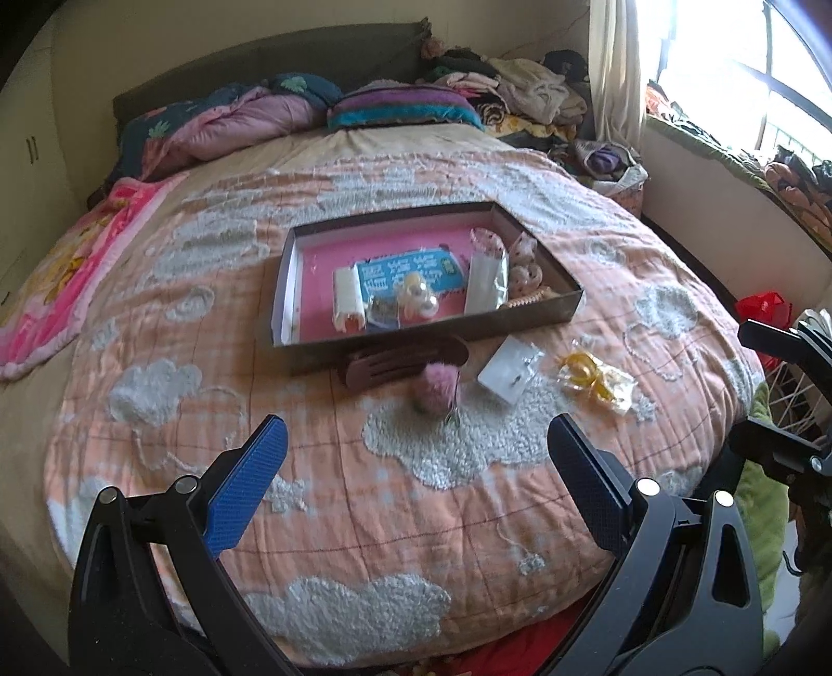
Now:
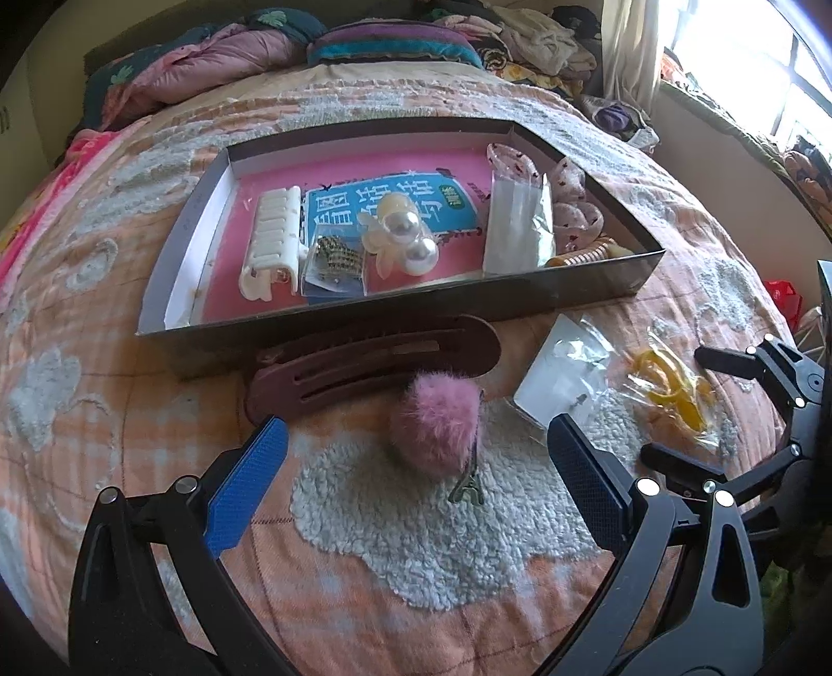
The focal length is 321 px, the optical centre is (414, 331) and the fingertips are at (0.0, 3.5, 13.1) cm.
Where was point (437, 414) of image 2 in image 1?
[435, 378]
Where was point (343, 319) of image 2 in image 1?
[388, 338]
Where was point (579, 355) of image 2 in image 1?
[518, 357]
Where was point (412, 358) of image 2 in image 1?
[424, 357]
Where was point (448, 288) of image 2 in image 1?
[443, 323]
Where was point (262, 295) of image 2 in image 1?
[342, 328]
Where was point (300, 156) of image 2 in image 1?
[345, 235]
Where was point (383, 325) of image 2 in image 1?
[409, 341]
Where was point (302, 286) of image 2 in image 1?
[365, 324]
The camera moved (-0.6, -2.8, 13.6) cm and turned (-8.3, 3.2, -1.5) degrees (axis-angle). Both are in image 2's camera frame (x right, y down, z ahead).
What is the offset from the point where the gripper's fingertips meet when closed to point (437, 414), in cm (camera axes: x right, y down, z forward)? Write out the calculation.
In image 1: (435, 378)
Lens distortion: small
Corrected for the turn = (435, 378) rotated by (8.3, -3.2, 1.5) degrees = (416, 331)
Shift in y = 331 - 414 = -83 px
Pixels from centre = 331 - 331 = 0 px
Depth = (focal length * move down - pixels from centre * move ahead) / shift = (321 * (-2.8) - 0 * 13.6) / (-83) = (-898.8 - 0) / (-83) = -898.8 / (-83) = 10.8 cm
Right of the camera = (x - centre x) * depth / focal length = (437 - 414) * 10.8 / 321 = 0.8 cm
Down from the camera = (y - centre y) * depth / focal length = (414 - 331) * 10.8 / 321 = 2.8 cm
From the fingertips = (right, down, depth) - fingertips = (0.8, 2.8, 10.8) - (0.0, 3.5, 13.1) = (0.8, -0.7, -2.3) cm
Between the fingers? maybe
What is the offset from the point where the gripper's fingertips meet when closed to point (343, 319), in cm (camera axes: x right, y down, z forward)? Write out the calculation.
In image 1: (388, 338)
Lens distortion: small
Corrected for the turn = (388, 338) rotated by (8.3, -3.2, 1.5) degrees = (370, 290)
Shift in y = 290 - 319 = -29 px
Pixels from centre = 290 - 331 = -41 px
Depth = (focal length * move down - pixels from centre * move ahead) / shift = (321 * (-2.8) - (-41) * 13.6) / (-29) = (-898.8 - (-557.6)) / (-29) = -341.2 / (-29) = 11.8 cm
Right of the camera = (x - centre x) * depth / focal length = (343 - 414) * 11.8 / 321 = -2.6 cm
Down from the camera = (y - centre y) * depth / focal length = (319 - 331) * 11.8 / 321 = -0.4 cm
From the fingertips = (right, down, depth) - fingertips = (-2.6, -0.4, 11.8) - (0.0, 3.5, 13.1) = (-2.6, -3.9, -1.3) cm
Between the fingers? no
